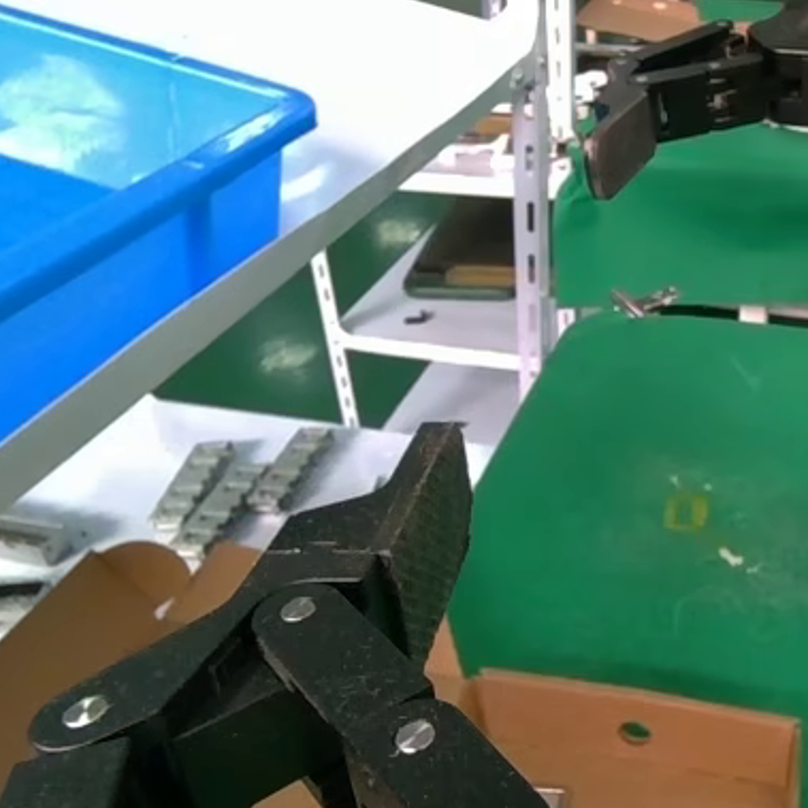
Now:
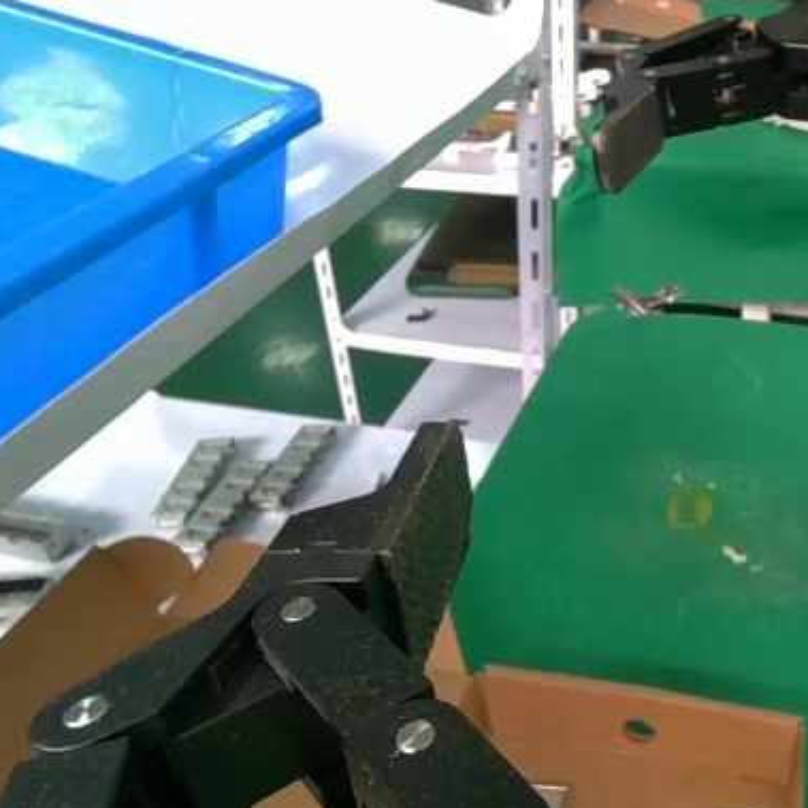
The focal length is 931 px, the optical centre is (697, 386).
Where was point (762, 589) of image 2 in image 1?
[758, 591]
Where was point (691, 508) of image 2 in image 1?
[688, 510]
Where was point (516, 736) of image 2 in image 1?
[513, 739]
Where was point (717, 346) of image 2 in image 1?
[714, 348]
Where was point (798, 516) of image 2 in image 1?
[794, 518]
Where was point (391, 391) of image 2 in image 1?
[389, 393]
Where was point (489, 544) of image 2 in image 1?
[486, 546]
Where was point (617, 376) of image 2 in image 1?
[613, 378]
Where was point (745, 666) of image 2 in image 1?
[741, 668]
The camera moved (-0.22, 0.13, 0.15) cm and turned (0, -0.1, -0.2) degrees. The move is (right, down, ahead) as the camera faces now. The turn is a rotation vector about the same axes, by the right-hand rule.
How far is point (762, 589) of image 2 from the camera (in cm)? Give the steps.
Same point in image 1: (758, 591)
Lens distortion: small
Without the rotation = (758, 591) rotated by (0, 0.1, 0.2) degrees = (759, 591)
Shift in x = 759 - 762 = -3 px, too small to triangulate
Depth ≈ 63.0 cm
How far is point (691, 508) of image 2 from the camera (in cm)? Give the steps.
Same point in image 1: (688, 510)
Lens distortion: small
Without the rotation = (688, 510) rotated by (0, 0.1, 0.2) degrees = (689, 510)
Shift in x = 689 - 691 = -2 px, too small to triangulate
Depth ≈ 69.1 cm
